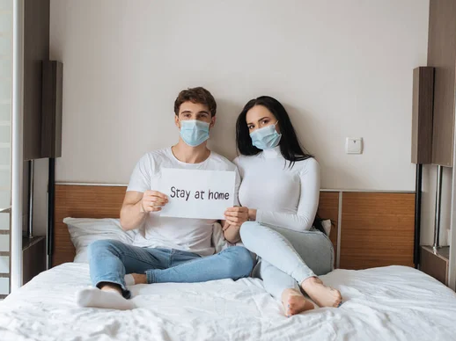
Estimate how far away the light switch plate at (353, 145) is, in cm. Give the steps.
Edge pixels: (345, 145), (363, 145)
Real span ~ 9.0 cm
Span in pixels = 363 - 345 = 18 px
Focal length ~ 520 px
Depth = focal length * real span / span in pixels = 520 * 9.0 / 18 = 260.0 cm
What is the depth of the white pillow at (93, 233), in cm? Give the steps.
Edge pixels: (70, 237), (135, 237)
Real span ~ 31.6 cm
Span in pixels = 135 - 70 = 65 px
Depth = focal length * real span / span in pixels = 520 * 31.6 / 65 = 252.8 cm
